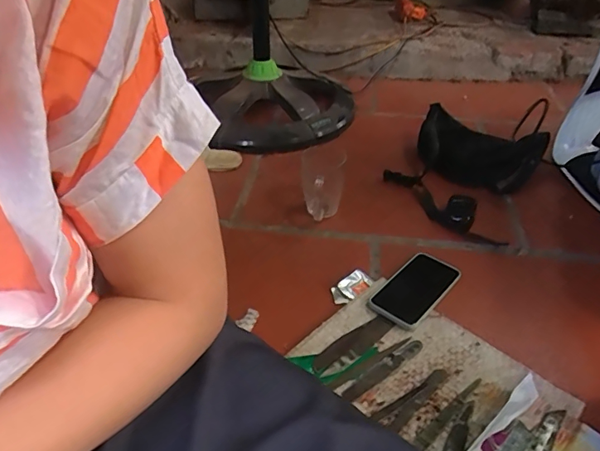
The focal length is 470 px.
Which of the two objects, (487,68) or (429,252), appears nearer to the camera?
(429,252)

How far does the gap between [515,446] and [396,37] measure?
1.139 m

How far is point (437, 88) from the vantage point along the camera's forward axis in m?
1.296

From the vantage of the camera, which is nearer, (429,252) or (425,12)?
(429,252)

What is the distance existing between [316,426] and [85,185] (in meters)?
0.192

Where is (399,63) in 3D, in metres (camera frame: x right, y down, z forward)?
(0.278, -0.454, 1.305)

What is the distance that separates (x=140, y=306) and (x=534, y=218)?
2.597 feet

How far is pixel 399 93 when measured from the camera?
1.286 meters

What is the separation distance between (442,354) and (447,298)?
151 millimetres

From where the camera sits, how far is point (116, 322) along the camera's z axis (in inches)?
10.17

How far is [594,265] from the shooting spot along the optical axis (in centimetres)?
76.5

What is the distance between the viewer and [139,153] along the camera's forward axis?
220 mm

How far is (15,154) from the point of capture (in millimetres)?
176

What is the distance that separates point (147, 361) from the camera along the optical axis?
10.16 inches

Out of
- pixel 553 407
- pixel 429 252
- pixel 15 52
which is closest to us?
pixel 15 52

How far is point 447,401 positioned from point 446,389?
16mm

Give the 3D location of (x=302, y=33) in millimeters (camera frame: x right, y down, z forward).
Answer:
(9, -575, 1394)

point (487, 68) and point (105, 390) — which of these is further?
point (487, 68)

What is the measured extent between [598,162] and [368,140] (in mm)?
454

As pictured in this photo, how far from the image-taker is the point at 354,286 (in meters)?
0.707

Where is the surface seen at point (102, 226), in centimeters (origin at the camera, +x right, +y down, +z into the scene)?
(-9.8, 0.1, 23.1)

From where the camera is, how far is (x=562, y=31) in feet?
4.406

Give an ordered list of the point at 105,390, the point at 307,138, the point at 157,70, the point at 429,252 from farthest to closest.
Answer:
the point at 307,138, the point at 429,252, the point at 105,390, the point at 157,70
